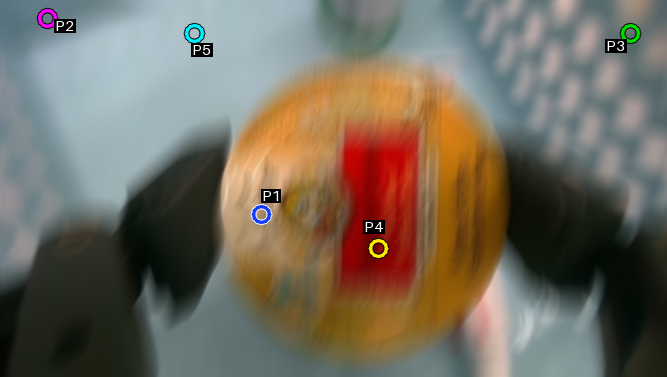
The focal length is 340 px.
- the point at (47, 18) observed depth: 150 mm
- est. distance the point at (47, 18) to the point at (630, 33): 226 mm
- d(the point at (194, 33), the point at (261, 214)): 127 mm
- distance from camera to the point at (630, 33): 107 mm
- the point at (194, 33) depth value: 160 mm
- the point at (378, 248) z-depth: 74 mm
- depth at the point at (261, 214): 74 mm
